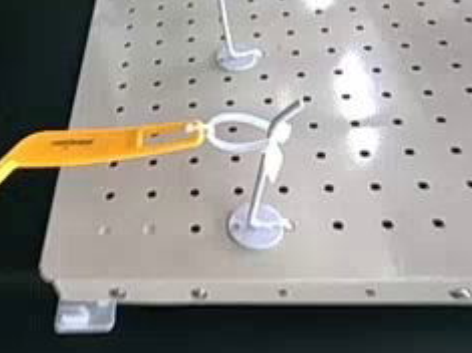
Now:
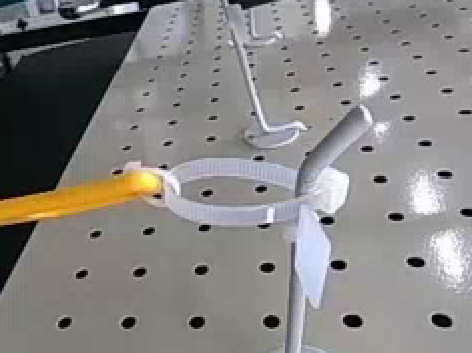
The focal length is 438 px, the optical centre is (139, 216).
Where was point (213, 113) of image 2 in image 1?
[191, 34]
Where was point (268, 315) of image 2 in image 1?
[236, 187]
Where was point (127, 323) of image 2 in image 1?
[152, 194]
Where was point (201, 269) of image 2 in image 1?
[194, 160]
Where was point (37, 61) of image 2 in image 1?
out of view
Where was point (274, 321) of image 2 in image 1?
[240, 190]
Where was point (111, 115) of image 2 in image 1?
[105, 30]
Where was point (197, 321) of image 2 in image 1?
[195, 192]
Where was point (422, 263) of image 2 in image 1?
[324, 156]
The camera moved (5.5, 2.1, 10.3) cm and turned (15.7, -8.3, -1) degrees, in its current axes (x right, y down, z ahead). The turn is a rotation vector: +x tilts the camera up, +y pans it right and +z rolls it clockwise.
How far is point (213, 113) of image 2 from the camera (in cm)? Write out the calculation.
Match in image 1: (191, 34)
Lens distortion: small
With the camera's turn undone = (191, 34) rotated by (-15.7, 8.3, 1) degrees = (253, 162)
Disparity in y = 162 − 113 = 49 px
Pixels from centre = 162 − 216 = -54 px
Depth = (focal length × move down − pixels from centre × move ahead) / disparity = (438 × 2.1 − (-54) × 10.3) / 49 = (919.8 − (-556.2)) / 49 = 1476 / 49 = 30.1 cm
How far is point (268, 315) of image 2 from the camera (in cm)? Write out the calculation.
Match in image 1: (236, 187)
Lens distortion: small
With the camera's turn undone = (236, 187) rotated by (-15.7, 8.3, 1) degrees = (308, 312)
Disparity in x = 308 − 268 = 40 px
Pixels from centre = 308 − 139 = 169 px
Depth = (focal length × move right − pixels from centre × move ahead) / disparity = (438 × 5.5 − 169 × 10.3) / 40 = (2409 − 1740.7) / 40 = 668.3 / 40 = 16.7 cm
